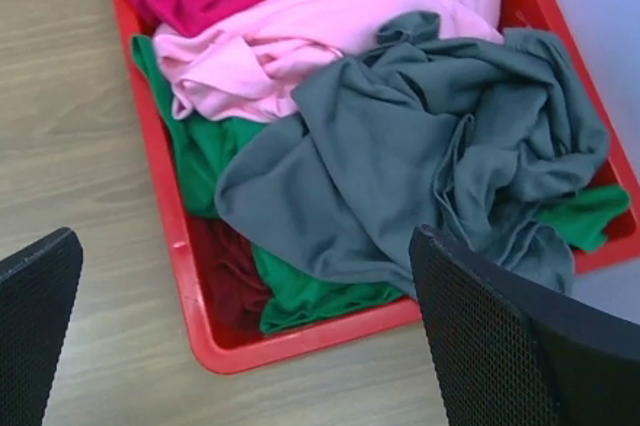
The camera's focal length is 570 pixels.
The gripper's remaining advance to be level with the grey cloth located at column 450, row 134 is 14.1 cm.
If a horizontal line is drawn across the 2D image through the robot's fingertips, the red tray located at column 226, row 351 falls below it.
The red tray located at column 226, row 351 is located 18.0 cm from the end effector's fingertips.
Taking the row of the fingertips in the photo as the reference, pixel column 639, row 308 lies below it.
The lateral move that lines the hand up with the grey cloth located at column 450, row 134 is 11.3 cm to the right.
